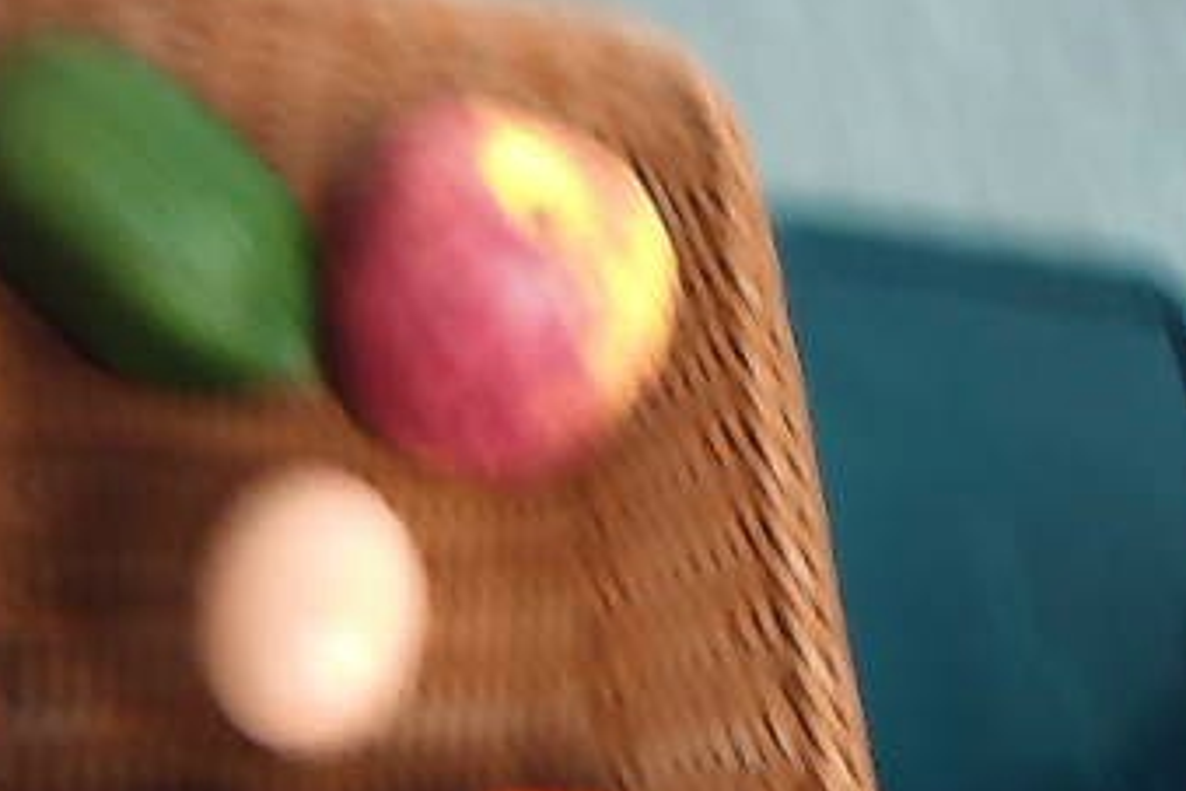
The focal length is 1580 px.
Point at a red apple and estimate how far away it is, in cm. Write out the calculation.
Pixel: (498, 281)
Endpoints: (424, 456), (569, 130)
Apparent span = √((569 - 424)² + (456 - 130)²) = 357 px
True span ≈ 7.7 cm
Depth = focal length · true span / apparent span = 1580 · 7.7 / 357 = 34.1 cm
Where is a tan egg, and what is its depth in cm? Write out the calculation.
Pixel: (313, 572)
Endpoints: (311, 467), (311, 754)
Apparent span = 754 - 467 = 287 px
True span ≈ 5.9 cm
Depth = focal length · true span / apparent span = 1580 · 5.9 / 287 = 32.5 cm
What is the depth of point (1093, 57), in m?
0.537
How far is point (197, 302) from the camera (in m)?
0.316
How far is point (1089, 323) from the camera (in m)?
0.481
